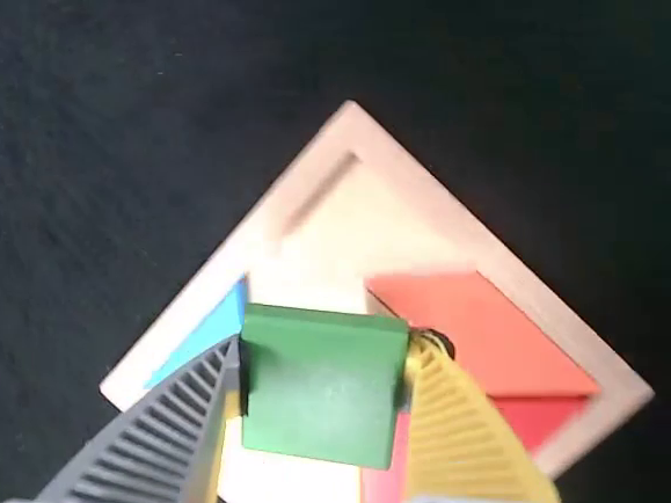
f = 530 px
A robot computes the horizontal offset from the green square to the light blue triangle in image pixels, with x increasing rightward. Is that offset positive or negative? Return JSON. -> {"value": "negative"}
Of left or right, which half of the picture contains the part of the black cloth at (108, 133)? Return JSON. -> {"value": "left"}
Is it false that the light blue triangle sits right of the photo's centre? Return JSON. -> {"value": "yes"}
